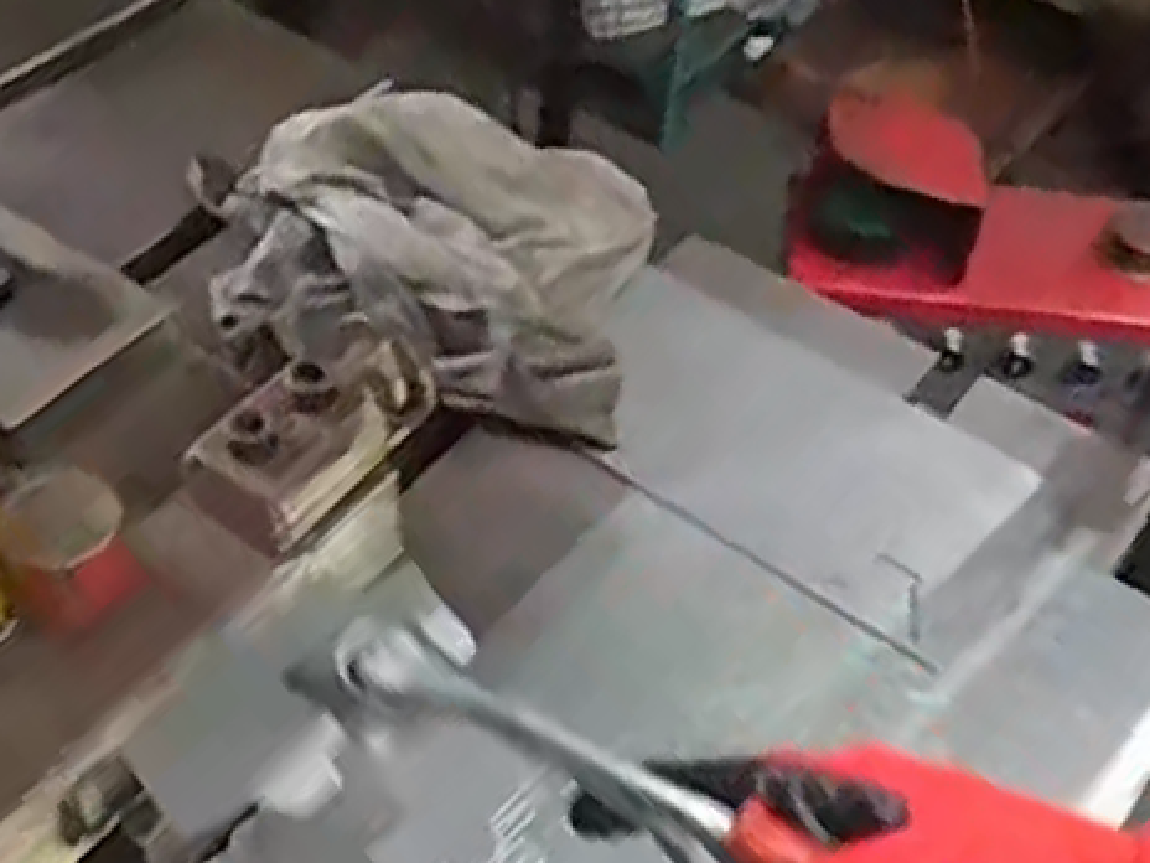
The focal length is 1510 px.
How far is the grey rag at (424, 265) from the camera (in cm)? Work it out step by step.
Opposite edges: (187, 164), (639, 269)
Physical size ≈ 24.2 cm
Apparent size = sqrt((639 - 187)^2 + (269 - 164)^2) = 464 px
Depth = focal length * physical size / apparent size = 1510 * 24.2 / 464 = 78.8 cm
